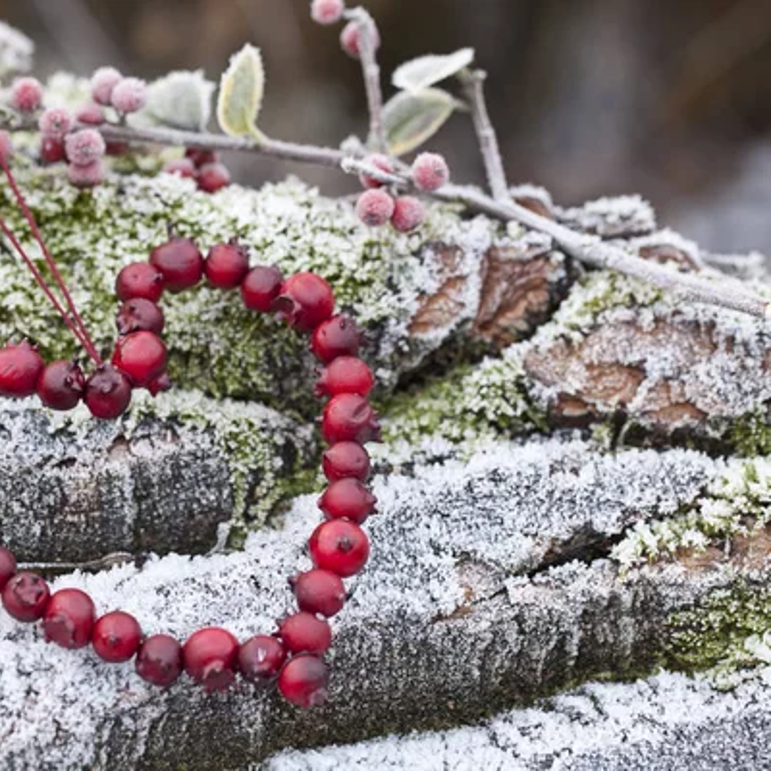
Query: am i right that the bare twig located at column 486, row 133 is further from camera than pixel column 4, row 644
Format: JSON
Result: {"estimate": true}
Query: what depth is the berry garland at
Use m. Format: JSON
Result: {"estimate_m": 0.347}
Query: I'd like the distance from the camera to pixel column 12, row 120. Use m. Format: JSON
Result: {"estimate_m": 0.384}
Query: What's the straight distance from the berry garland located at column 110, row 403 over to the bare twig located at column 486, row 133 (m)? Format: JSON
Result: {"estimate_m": 0.111}
